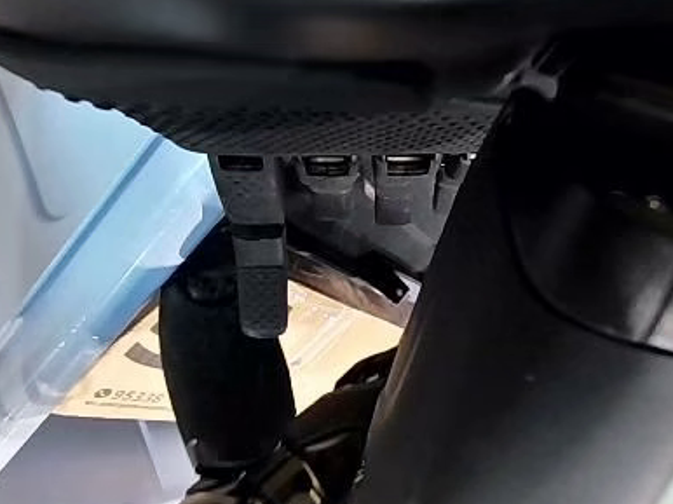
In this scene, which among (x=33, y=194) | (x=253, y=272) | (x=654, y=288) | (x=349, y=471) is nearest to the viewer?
(x=654, y=288)

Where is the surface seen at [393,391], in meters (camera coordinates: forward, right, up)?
(0.078, 0.008, -0.021)

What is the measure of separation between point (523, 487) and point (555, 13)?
5.5cm

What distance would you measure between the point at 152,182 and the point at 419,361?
0.133 meters

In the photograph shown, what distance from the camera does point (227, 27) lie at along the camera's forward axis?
0.171 ft

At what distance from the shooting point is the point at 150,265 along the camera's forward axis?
182 mm

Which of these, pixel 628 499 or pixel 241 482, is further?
pixel 241 482

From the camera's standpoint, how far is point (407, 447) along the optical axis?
0.242 ft

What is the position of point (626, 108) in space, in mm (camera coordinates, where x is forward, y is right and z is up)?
(51, 29, 14)

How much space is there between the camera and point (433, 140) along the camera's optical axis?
0.085 m

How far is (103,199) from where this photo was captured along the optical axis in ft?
0.610

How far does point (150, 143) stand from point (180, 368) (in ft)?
0.260

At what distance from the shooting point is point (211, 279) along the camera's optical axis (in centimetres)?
18.7

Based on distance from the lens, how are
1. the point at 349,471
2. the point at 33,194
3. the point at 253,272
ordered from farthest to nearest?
the point at 33,194 → the point at 349,471 → the point at 253,272

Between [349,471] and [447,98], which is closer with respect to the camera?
[447,98]

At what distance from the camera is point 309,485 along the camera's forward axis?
0.182 metres

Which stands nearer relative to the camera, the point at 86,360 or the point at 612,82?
the point at 612,82

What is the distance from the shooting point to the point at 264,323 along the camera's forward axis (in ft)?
0.499

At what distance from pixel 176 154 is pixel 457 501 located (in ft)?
0.451

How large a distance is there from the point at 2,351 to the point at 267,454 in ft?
0.356

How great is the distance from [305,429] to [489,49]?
164mm

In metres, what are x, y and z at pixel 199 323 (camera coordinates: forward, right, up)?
(0.189, -0.049, -0.025)

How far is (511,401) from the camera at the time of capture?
6.0 cm
